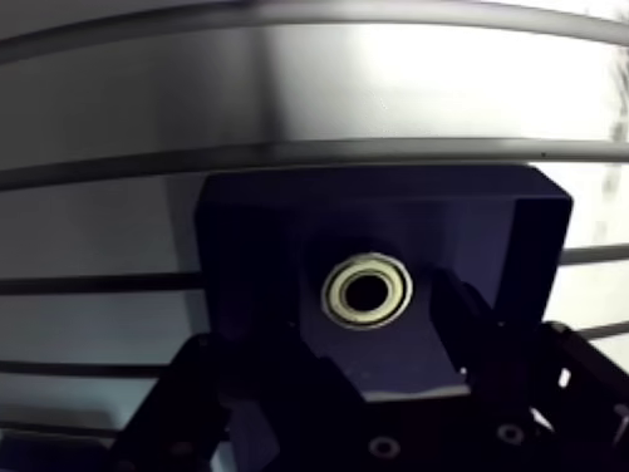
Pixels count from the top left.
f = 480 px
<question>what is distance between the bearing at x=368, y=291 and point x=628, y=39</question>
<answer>15.1 cm</answer>
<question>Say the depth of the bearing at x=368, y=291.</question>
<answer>18.1 cm</answer>
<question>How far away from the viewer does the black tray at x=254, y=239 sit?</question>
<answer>17.6 cm</answer>
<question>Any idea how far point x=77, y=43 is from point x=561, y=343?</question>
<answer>18.2 cm</answer>
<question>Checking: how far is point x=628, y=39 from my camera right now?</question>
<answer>15.4 cm</answer>
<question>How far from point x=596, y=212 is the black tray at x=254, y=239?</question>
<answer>14.8 cm</answer>
